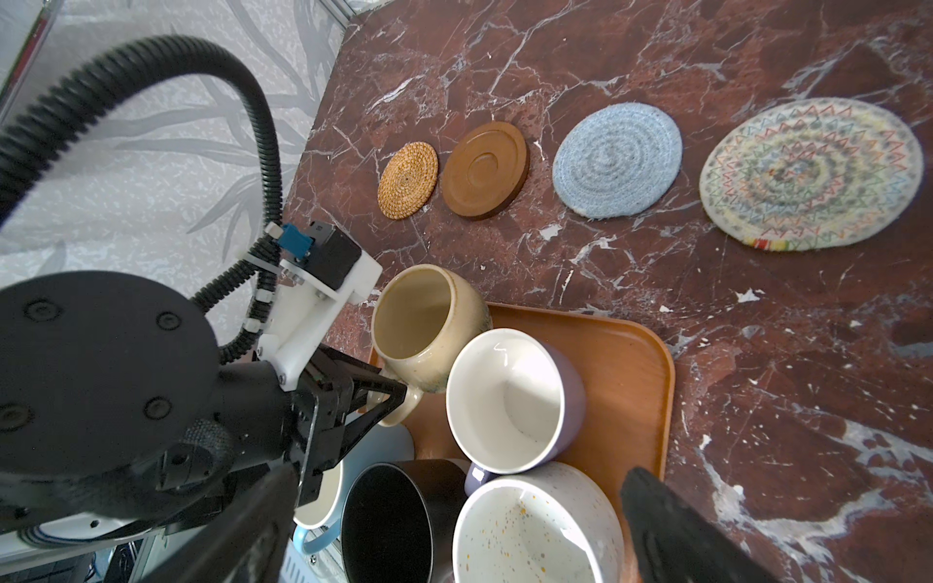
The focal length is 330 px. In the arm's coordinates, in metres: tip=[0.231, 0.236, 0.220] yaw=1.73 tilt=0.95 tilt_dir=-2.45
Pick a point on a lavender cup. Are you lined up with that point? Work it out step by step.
Lavender cup: pixel (516, 395)
Where the gripper would land if lowered straight down: (602, 432)
Offset right in the image ≈ -0.065 m
Offset up in the image ≈ 0.027 m
Image right, in the arm's axes = (cos(yaw), sin(yaw)) = (cos(1.73), sin(1.73)) = (-0.159, 0.987)
Image up, in the arm's axes = (-sin(yaw), cos(yaw)) = (-0.987, -0.159)
Move = offset right · image right + offset up · image up = -0.065 · (-0.159, 0.987) + 0.027 · (-0.987, -0.159) = (-0.016, -0.068) m
New position = tip + move = (0.231, 0.236) + (-0.016, -0.068) = (0.215, 0.168) m
Length of the move = √((-0.016)² + (-0.068)²) = 0.070 m
Lined up (within 0.02 m)? 0.070 ≥ 0.02, so no
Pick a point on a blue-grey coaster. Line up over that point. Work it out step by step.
Blue-grey coaster: pixel (617, 162)
Where the gripper would land if lowered straight down: (602, 432)
Offset right in the image ≈ 0.041 m
Offset up in the image ≈ 0.214 m
Image right, in the arm's axes = (cos(yaw), sin(yaw)) = (cos(1.73), sin(1.73)) = (-0.159, 0.987)
Image up, in the arm's axes = (-sin(yaw), cos(yaw)) = (-0.987, -0.159)
Move = offset right · image right + offset up · image up = 0.041 · (-0.159, 0.987) + 0.214 · (-0.987, -0.159) = (-0.218, 0.006) m
New position = tip + move = (0.231, 0.236) + (-0.218, 0.006) = (0.013, 0.242) m
Length of the move = √((-0.218)² + 0.006²) = 0.218 m
Lined up before moving (within 0.02 m)? 0.218 ≥ 0.02, so no
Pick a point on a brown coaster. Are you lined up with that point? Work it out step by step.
Brown coaster: pixel (484, 177)
Where the gripper would land if lowered straight down: (602, 432)
Offset right in the image ≈ -0.092 m
Offset up in the image ≈ 0.253 m
Image right, in the arm's axes = (cos(yaw), sin(yaw)) = (cos(1.73), sin(1.73)) = (-0.159, 0.987)
Image up, in the arm's axes = (-sin(yaw), cos(yaw)) = (-0.987, -0.159)
Move = offset right · image right + offset up · image up = -0.092 · (-0.159, 0.987) + 0.253 · (-0.987, -0.159) = (-0.235, -0.131) m
New position = tip + move = (0.231, 0.236) + (-0.235, -0.131) = (-0.004, 0.105) m
Length of the move = √((-0.235)² + (-0.131)²) = 0.269 m
Lined up (within 0.02 m)? 0.269 ≥ 0.02, so no
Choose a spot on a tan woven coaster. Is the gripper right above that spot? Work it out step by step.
Tan woven coaster: pixel (409, 177)
Where the gripper would land if lowered straight down: (602, 432)
Offset right in the image ≈ -0.205 m
Offset up in the image ≈ 0.298 m
Image right, in the arm's axes = (cos(yaw), sin(yaw)) = (cos(1.73), sin(1.73)) = (-0.159, 0.987)
Image up, in the arm's axes = (-sin(yaw), cos(yaw)) = (-0.987, -0.159)
Move = offset right · image right + offset up · image up = -0.205 · (-0.159, 0.987) + 0.298 · (-0.987, -0.159) = (-0.262, -0.250) m
New position = tip + move = (0.231, 0.236) + (-0.262, -0.250) = (-0.031, -0.014) m
Length of the move = √((-0.262)² + (-0.250)²) = 0.362 m
Lined up (within 0.02 m)? 0.362 ≥ 0.02, so no
